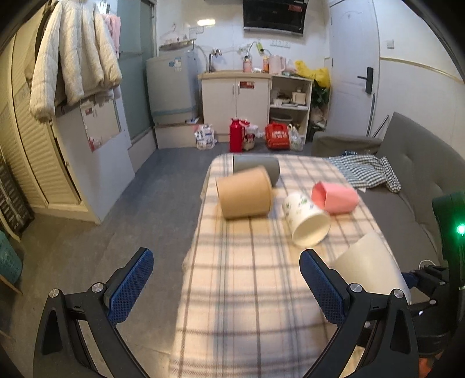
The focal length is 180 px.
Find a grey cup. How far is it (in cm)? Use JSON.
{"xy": [241, 162], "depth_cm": 38.1}
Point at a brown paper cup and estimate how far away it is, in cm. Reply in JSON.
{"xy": [244, 193], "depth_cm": 29.7}
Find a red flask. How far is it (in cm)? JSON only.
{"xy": [236, 129], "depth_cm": 156.8}
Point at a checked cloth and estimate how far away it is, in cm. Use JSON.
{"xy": [250, 317], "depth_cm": 19.7}
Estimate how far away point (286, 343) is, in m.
0.16
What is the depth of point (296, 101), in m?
1.75
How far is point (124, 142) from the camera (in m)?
1.29
